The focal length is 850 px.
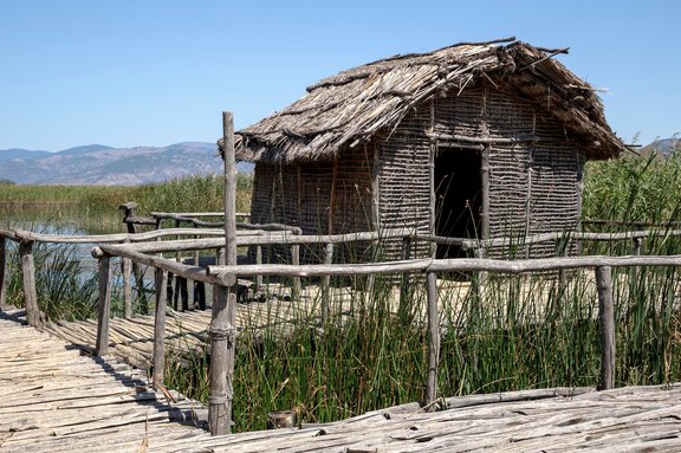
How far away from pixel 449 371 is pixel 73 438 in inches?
97.5

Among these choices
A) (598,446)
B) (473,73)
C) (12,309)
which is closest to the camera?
(598,446)

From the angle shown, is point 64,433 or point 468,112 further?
point 468,112

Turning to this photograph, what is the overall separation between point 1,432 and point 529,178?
857 centimetres

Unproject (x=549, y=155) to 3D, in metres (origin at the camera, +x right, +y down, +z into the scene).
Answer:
(2.94, -1.00, 12.04)

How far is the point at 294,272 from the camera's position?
4.86 m

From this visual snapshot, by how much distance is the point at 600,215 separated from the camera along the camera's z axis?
14.5 meters

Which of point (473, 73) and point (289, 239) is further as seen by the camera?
point (473, 73)

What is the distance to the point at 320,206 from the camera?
11.2 m

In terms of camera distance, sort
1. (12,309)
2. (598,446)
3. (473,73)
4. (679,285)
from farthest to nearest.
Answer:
(473,73) → (12,309) → (679,285) → (598,446)

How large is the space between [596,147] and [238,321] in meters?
6.97

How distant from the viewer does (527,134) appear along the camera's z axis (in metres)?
11.7

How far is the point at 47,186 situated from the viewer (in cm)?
3900

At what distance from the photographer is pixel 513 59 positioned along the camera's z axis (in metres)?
10.8

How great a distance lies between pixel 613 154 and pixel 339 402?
27.6 feet

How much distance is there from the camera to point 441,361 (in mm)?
5748

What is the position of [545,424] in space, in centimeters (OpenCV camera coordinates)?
(113, 108, 468)

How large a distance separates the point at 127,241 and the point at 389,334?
3936 mm

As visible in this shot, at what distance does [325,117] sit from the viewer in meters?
10.9

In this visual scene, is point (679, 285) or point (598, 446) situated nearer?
point (598, 446)

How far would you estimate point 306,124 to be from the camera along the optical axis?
11125 millimetres

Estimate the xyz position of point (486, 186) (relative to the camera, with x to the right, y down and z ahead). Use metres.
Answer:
(1.94, -0.53, 11.36)

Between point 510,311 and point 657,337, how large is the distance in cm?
119
